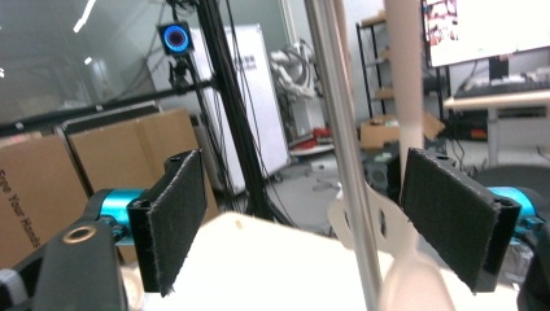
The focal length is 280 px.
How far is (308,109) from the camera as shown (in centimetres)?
294.0

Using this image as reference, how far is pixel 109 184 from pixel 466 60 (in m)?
2.119

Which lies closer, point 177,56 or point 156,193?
point 156,193

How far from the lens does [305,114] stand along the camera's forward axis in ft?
9.815

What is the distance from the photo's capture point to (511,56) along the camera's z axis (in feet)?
4.254

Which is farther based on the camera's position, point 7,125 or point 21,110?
point 21,110

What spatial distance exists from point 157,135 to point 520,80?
207.7 cm

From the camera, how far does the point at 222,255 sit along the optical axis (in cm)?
56.6

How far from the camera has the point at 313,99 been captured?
9.609ft

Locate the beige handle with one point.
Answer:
(405,78)

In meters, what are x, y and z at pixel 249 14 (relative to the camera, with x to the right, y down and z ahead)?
(-0.278, -1.541, 3.087)

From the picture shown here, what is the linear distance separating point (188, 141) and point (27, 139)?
909 millimetres

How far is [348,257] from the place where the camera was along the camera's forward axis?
47.3 centimetres

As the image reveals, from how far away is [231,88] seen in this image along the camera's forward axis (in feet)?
4.766

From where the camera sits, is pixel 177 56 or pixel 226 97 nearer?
pixel 177 56

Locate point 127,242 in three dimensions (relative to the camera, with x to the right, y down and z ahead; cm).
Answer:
(-3.7, 2.2, 7.0)

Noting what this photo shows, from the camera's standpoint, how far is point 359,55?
3.033m

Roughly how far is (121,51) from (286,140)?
5.558ft
